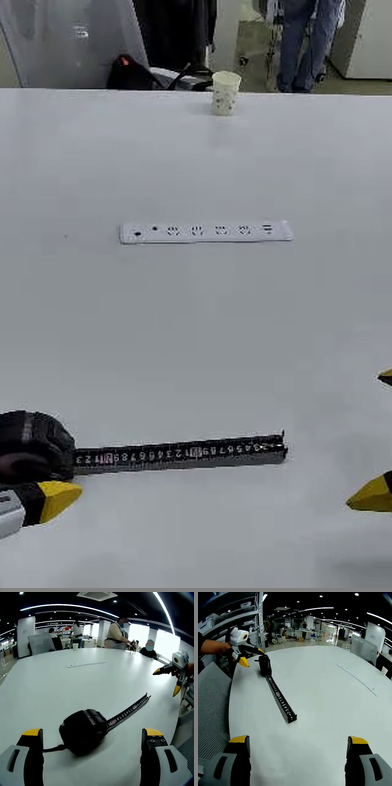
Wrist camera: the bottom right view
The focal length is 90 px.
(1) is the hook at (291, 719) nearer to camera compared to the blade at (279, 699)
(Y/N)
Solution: Y
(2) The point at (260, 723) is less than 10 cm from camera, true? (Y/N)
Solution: N
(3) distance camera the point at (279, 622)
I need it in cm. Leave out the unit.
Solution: 405.0
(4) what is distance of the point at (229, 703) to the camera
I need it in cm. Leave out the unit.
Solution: 24.9
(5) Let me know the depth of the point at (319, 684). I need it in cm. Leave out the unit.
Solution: 30.2
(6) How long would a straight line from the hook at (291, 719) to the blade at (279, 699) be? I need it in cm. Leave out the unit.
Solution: 7.6
